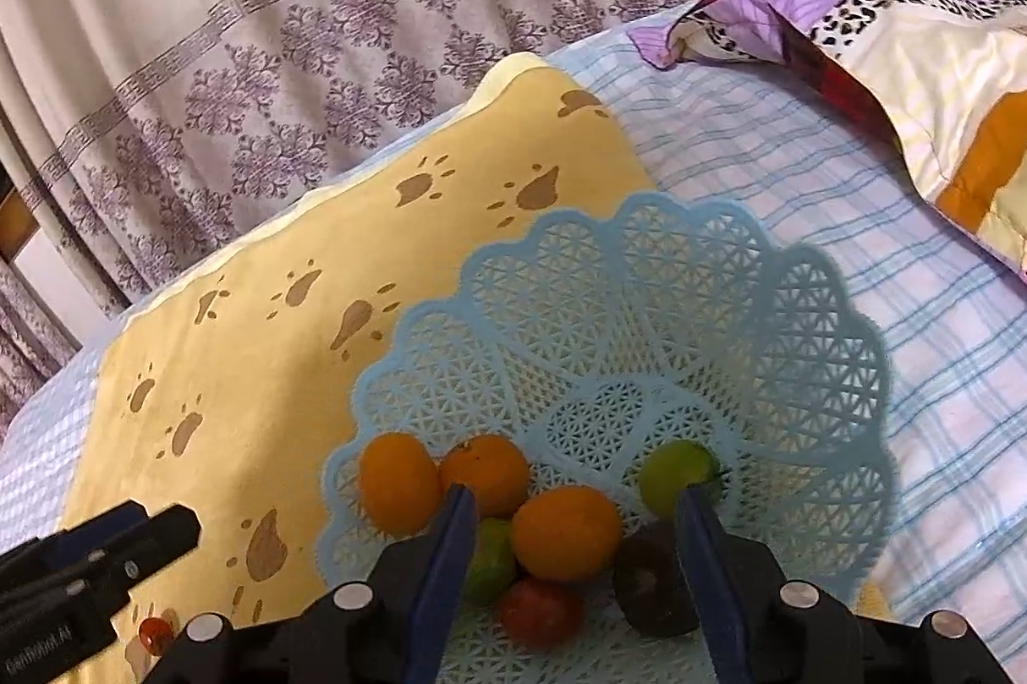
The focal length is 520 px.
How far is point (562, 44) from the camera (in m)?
0.770
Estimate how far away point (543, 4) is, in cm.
71.0
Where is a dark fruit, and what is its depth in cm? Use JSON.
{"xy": [650, 582], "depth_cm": 15.0}
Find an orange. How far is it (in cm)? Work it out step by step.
Pixel: (565, 532)
Edge pixels: (567, 485), (567, 581)
Size in pixels = 581 - 485 = 96 px
Physical size ~ 3.3 cm
Depth = focal length * physical size / size in pixels = 520 * 3.3 / 96 = 17.9 cm
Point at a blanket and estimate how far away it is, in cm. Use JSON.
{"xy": [983, 112], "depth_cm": 18.8}
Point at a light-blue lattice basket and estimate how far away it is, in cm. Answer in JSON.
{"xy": [588, 342], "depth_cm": 23.9}
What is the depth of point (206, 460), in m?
0.313
